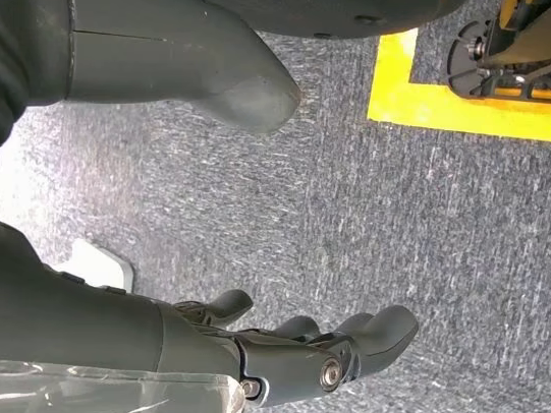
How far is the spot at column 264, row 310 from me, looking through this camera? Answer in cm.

102.0 cm

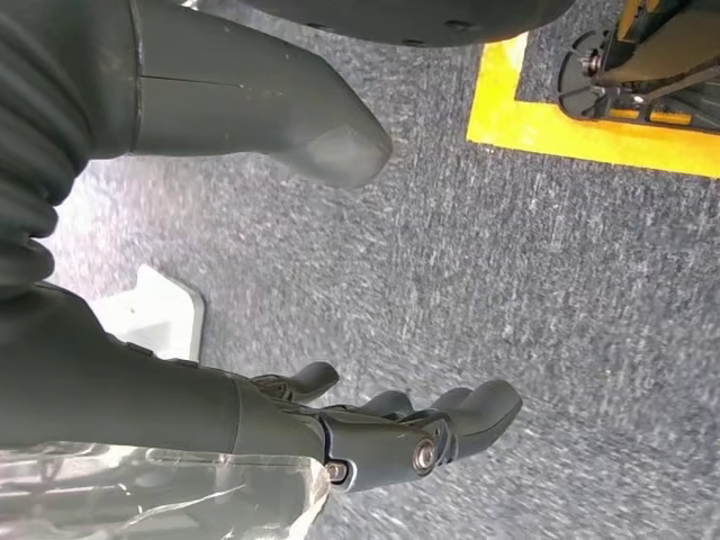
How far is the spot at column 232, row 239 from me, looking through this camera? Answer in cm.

129.9 cm

